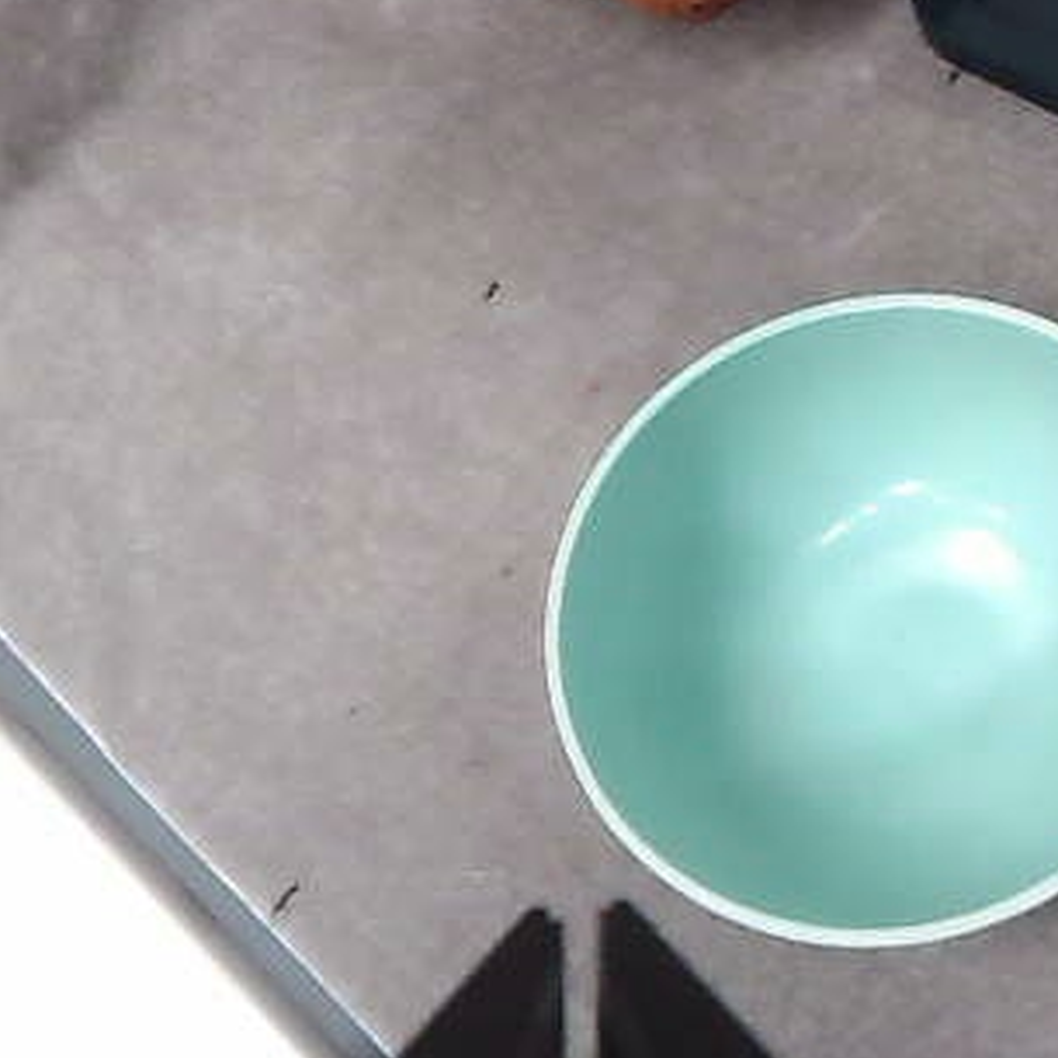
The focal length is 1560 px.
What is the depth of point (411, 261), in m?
0.412
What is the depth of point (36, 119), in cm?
48.7
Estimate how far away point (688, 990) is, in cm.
10.5
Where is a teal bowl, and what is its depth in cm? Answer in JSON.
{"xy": [886, 619], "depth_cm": 32.9}
